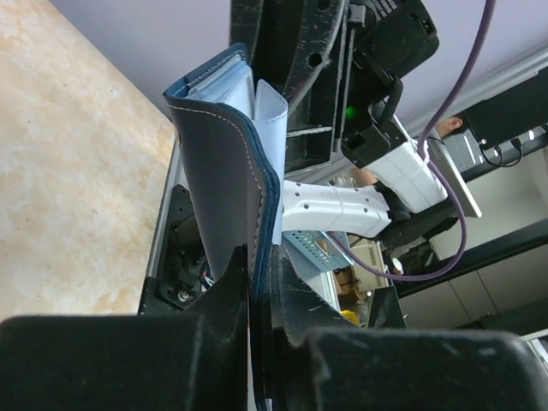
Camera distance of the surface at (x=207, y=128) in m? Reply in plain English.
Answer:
It's roughly 0.116 meters from the lens.
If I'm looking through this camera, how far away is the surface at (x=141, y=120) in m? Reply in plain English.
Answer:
Roughly 0.574 meters from the viewpoint.
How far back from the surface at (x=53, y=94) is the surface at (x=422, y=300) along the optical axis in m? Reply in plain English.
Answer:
The surface at (x=422, y=300) is farther by 3.657 meters.
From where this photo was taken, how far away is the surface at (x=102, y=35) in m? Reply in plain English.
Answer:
Approximately 0.594 meters.
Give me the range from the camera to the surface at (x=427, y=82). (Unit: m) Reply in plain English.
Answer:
Its depth is about 0.706 meters.
